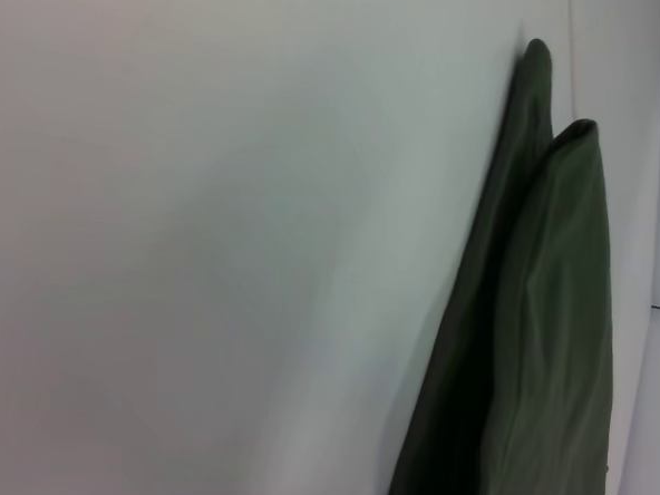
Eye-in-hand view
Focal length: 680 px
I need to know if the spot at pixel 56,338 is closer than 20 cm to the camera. Yes
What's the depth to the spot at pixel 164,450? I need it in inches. About 4 in
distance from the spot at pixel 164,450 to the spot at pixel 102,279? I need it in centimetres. About 3 cm
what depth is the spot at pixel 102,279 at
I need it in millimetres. About 95 mm
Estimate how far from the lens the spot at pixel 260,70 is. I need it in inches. About 5 in
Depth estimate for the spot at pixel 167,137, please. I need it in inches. About 4 in
